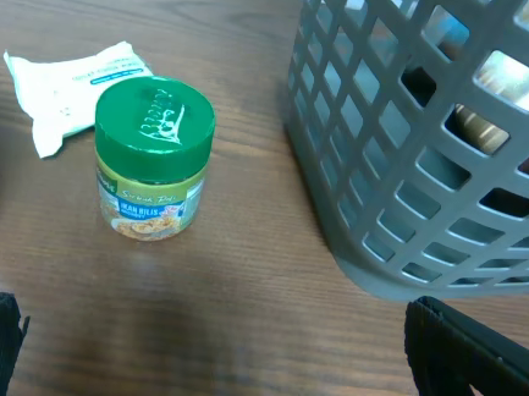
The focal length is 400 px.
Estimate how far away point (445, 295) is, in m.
0.257
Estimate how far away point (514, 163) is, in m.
0.146
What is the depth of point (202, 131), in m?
0.212
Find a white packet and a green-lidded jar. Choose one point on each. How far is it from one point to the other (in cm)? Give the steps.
White packet: at (59, 88), depth ~ 28.8 cm
Green-lidded jar: at (154, 113), depth ~ 21.5 cm
Difference in the image plane ~ 8.6 cm
Depth difference = 28.8 - 21.5 = 7.3 cm
Straight-line distance = sqrt(difference in the image plane**2 + depth difference**2) = sqrt(8.6**2 + 7.3**2) = 11.3 cm
